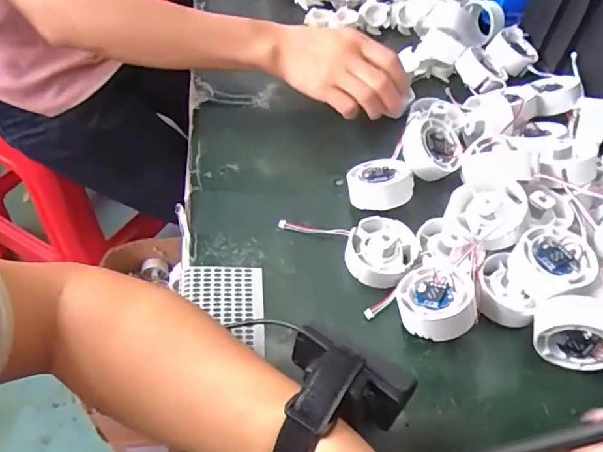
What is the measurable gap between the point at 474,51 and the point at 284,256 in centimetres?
33.0

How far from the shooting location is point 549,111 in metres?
0.52

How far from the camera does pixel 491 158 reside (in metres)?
0.39

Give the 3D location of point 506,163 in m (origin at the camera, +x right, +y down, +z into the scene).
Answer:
(0.161, -0.049, 0.392)

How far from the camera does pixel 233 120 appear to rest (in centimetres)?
53.6

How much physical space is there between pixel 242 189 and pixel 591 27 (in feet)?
1.28

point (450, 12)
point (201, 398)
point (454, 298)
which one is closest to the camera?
point (201, 398)

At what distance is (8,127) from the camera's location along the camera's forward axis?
2.715 ft

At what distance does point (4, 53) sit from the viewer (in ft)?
2.38

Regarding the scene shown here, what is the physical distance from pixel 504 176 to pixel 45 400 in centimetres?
103.0

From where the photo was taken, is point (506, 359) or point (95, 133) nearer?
point (506, 359)

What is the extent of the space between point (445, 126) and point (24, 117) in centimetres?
67.3

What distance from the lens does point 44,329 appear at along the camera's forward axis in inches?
12.17

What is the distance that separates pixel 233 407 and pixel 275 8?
56.3 cm

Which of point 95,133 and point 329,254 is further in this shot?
point 95,133

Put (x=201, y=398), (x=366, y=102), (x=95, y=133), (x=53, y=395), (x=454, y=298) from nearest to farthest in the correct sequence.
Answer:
(x=201, y=398) → (x=454, y=298) → (x=366, y=102) → (x=95, y=133) → (x=53, y=395)

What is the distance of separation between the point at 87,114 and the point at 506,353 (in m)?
0.75

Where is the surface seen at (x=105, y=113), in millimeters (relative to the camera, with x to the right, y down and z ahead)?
(-335, -194, 853)

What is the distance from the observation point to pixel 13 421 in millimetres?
1020

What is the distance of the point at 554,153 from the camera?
0.42 metres

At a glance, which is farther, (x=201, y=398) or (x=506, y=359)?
(x=506, y=359)

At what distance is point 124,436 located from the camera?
85.2cm

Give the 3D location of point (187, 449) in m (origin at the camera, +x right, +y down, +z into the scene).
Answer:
(-0.064, 0.125, 0.279)
